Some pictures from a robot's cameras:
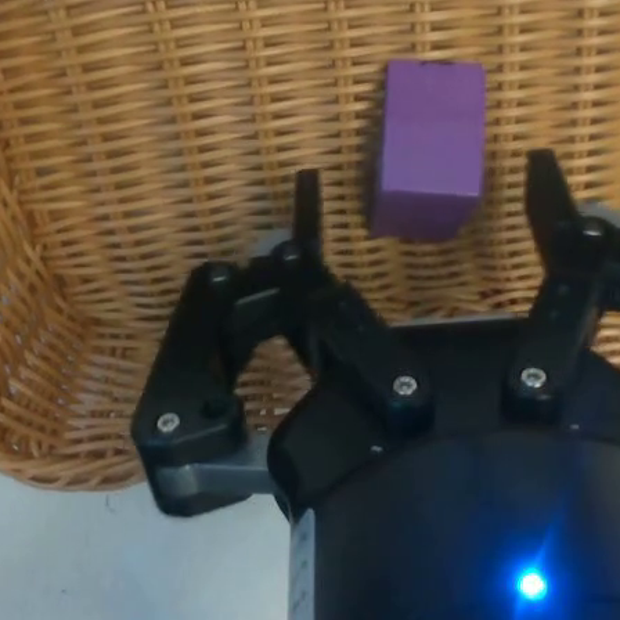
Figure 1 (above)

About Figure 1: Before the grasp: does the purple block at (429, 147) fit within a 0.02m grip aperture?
no
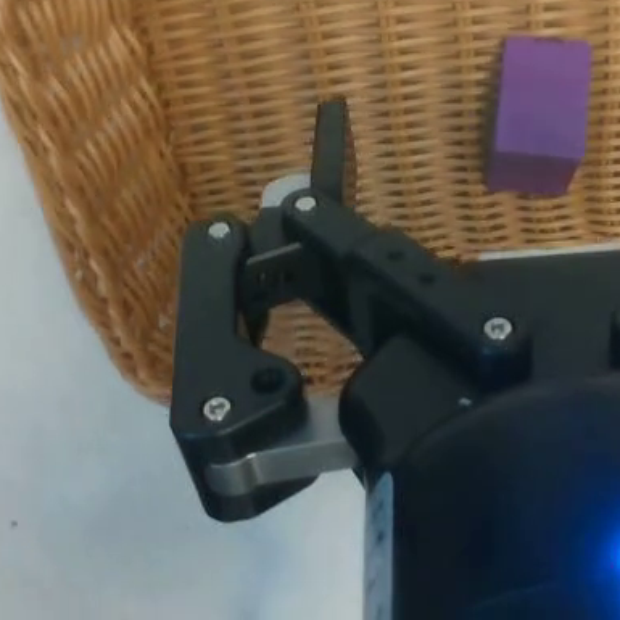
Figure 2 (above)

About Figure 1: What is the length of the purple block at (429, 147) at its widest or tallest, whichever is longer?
Around 0.061m, longest side.
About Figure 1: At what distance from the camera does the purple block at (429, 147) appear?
That's 0.254m.
